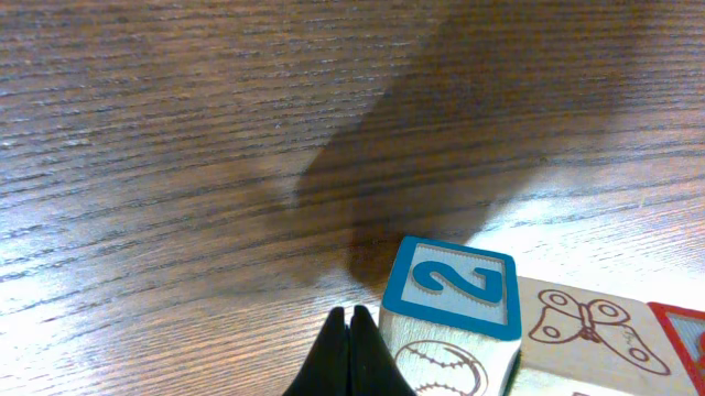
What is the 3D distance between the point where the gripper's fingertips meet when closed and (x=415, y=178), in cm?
4.3

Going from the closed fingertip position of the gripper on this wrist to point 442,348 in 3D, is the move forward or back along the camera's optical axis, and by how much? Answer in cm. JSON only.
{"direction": "back", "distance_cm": 1.7}

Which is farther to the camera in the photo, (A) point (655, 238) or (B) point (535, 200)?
(A) point (655, 238)

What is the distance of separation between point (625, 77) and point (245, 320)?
5.15 inches

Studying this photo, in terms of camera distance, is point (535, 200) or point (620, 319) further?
point (535, 200)

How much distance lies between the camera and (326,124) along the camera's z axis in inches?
3.20

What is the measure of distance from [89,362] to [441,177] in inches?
4.00

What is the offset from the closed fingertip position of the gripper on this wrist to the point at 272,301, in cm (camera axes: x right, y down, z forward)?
(-2.1, -0.5, 0.3)

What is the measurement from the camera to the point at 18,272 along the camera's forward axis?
0.240ft

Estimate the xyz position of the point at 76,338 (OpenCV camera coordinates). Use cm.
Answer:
(-6.6, 3.3, 8.4)

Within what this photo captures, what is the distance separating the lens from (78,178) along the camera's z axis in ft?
0.228

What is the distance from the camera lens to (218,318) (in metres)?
0.095

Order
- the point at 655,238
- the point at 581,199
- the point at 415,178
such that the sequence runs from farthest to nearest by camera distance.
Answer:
1. the point at 655,238
2. the point at 581,199
3. the point at 415,178

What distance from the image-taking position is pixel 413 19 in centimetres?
7.7

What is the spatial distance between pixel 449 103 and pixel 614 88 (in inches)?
2.23

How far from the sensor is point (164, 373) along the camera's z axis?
97 mm

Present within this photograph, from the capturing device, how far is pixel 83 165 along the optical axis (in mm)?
69

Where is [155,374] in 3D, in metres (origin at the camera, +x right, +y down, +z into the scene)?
(-0.054, 0.048, 0.096)

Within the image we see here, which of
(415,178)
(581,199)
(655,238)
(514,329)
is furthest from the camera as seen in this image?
(655,238)

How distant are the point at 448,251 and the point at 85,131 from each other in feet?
0.277

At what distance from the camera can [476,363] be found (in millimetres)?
78

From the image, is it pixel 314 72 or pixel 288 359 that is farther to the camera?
pixel 288 359

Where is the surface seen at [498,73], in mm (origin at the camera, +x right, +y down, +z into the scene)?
(37, -32, 90)

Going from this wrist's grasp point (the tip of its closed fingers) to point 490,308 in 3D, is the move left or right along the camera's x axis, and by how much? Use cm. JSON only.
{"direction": "right", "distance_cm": 3.2}

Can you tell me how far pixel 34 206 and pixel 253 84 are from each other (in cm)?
4.9

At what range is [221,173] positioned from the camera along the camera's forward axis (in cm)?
7.8

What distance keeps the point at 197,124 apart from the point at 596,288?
0.169 meters
